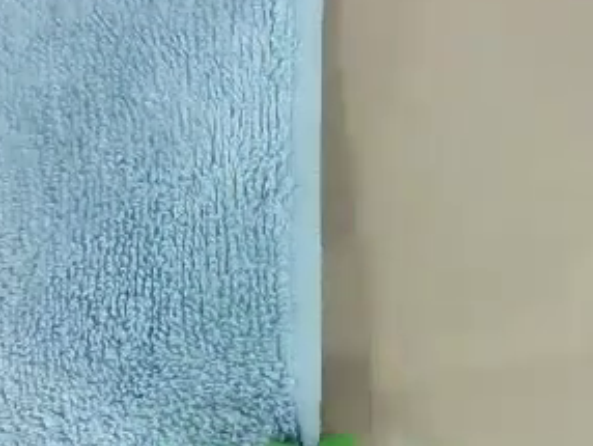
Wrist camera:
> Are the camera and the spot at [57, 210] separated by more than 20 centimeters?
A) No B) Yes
A)
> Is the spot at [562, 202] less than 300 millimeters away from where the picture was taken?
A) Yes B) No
A)
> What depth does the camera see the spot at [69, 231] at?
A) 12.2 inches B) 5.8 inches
B)
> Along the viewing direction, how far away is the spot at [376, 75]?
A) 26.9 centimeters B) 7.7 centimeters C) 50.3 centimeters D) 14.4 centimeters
D)
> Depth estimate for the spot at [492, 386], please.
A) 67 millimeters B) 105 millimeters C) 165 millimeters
C)
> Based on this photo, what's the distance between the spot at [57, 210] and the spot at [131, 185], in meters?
0.017 meters
